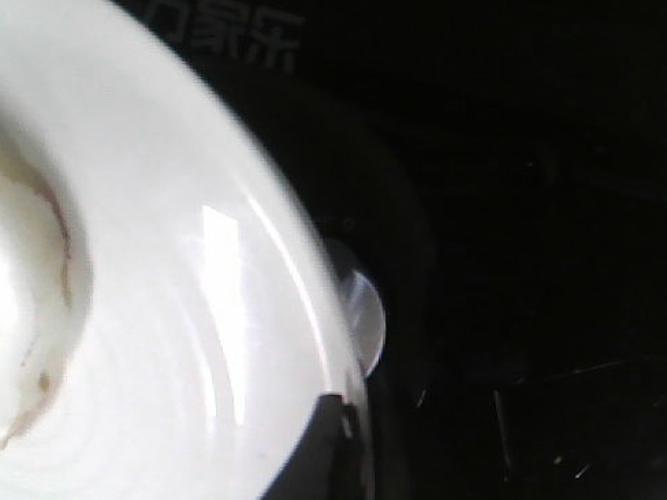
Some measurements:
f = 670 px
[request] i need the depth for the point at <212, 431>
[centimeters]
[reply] 13.2 cm, roughly.
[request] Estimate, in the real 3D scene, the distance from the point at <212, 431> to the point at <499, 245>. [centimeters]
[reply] ~8.5 cm
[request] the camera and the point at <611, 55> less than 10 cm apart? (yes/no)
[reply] No.
